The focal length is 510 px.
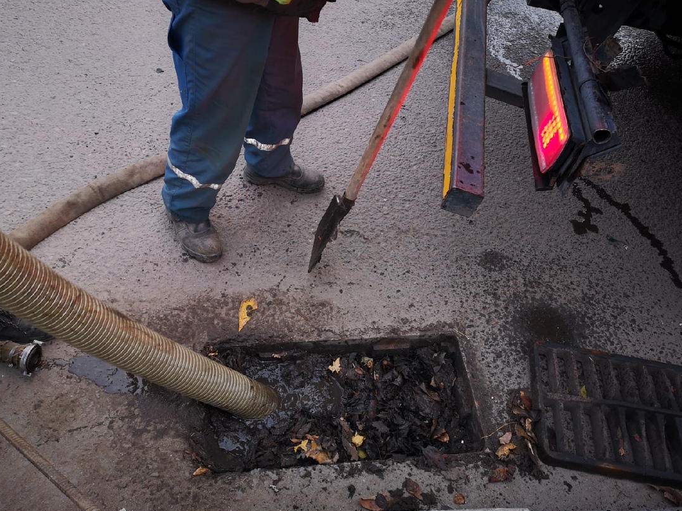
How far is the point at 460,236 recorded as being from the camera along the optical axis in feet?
8.86

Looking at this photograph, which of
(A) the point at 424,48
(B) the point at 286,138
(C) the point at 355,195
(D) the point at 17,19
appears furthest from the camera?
(D) the point at 17,19

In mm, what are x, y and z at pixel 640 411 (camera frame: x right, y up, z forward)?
(1264, -656, 2159)

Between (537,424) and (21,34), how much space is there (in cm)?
382

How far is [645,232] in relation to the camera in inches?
113

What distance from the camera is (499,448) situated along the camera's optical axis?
202 centimetres

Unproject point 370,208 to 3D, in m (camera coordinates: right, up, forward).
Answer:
(0.16, 0.25, 2.76)

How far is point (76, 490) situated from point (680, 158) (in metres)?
3.70

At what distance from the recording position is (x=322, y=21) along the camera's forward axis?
3852 millimetres

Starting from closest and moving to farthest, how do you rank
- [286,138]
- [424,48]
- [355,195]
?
[424,48] → [355,195] → [286,138]

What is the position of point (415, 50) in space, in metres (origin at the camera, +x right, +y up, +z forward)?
(0.26, 0.71, 1.77)

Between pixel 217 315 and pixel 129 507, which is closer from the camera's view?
pixel 129 507

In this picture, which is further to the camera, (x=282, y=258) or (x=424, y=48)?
(x=282, y=258)

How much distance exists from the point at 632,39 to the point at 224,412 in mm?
4269

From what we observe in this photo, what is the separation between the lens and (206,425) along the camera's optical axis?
204 centimetres

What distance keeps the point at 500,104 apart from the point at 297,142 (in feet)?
4.68

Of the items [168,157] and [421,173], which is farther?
[421,173]

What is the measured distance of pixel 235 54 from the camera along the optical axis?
6.08 ft

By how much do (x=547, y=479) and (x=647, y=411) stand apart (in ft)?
1.88

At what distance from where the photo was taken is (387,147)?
307 cm

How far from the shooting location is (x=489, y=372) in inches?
87.8

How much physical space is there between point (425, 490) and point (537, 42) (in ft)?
11.4

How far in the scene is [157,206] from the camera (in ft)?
8.63
